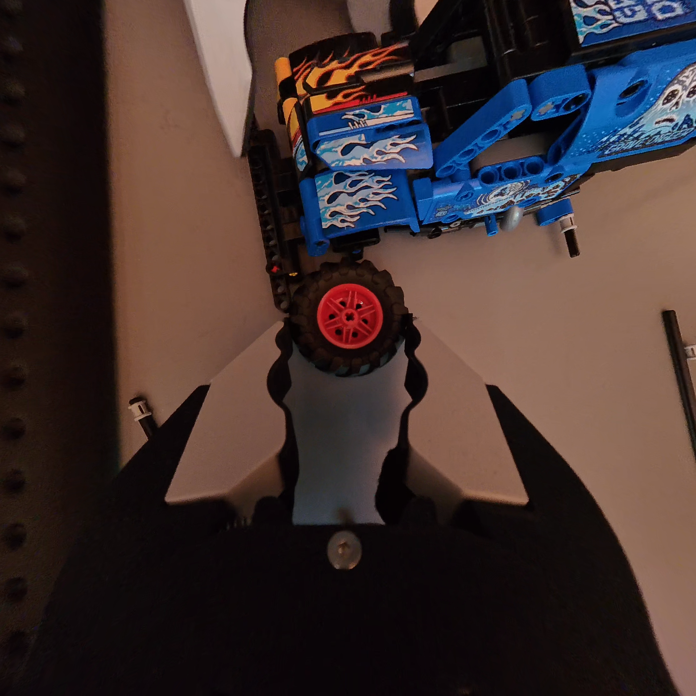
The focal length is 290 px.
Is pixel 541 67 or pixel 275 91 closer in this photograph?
pixel 541 67

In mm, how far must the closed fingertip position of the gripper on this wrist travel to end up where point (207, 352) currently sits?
75

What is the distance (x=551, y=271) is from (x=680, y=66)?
9.5cm

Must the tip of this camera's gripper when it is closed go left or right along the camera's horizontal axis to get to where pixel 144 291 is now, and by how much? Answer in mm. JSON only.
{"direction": "left", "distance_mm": 107}

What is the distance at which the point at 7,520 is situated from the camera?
0.12m

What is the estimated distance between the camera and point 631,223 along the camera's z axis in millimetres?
167

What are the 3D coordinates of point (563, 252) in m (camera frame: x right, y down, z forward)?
(0.122, -0.054, 0.164)

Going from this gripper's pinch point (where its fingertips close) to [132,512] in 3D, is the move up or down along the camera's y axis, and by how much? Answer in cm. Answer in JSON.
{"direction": "down", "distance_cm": 4.7}

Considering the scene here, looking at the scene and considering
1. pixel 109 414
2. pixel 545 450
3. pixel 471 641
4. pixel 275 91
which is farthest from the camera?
pixel 275 91

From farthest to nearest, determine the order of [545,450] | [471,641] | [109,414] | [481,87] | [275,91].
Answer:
1. [275,91]
2. [109,414]
3. [481,87]
4. [545,450]
5. [471,641]

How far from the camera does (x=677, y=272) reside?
0.546 ft

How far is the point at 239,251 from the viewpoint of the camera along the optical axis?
15.6 cm

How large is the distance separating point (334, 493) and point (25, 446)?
13.6cm

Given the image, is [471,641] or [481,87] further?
[481,87]

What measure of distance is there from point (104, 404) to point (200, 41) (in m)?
0.15

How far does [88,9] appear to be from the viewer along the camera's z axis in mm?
151

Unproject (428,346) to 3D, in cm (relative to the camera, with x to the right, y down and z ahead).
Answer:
(3.0, 0.0, 10.9)

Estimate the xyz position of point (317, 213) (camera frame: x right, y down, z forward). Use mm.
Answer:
(-11, -50, 109)

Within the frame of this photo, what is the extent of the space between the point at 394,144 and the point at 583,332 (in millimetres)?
145

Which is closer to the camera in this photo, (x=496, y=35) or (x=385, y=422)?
(x=496, y=35)

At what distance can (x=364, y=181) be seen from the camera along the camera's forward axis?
0.10m

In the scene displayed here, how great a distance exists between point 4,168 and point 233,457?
17.9cm

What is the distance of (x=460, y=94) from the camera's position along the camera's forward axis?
0.10 metres

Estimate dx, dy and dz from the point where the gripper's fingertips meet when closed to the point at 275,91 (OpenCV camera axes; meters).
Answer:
(-0.041, -0.128, 0.010)

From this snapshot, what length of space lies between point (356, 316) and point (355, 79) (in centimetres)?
8.4

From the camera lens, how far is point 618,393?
0.525 feet

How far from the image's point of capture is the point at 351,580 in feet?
0.15
